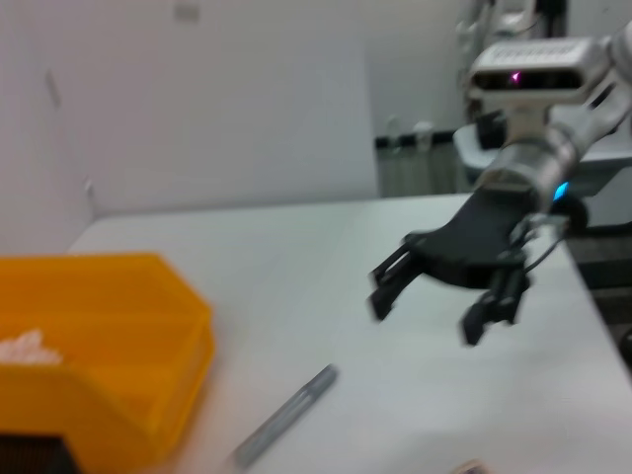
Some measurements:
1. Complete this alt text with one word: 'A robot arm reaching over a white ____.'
Table
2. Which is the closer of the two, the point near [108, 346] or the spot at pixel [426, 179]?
The point near [108, 346]
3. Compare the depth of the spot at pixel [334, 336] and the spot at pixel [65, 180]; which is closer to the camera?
The spot at pixel [334, 336]
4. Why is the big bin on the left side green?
The big bin on the left is not green; it is yellow-orange.
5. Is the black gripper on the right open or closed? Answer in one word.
Open
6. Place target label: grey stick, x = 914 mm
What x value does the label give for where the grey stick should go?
The label gives an x value of 914 mm.
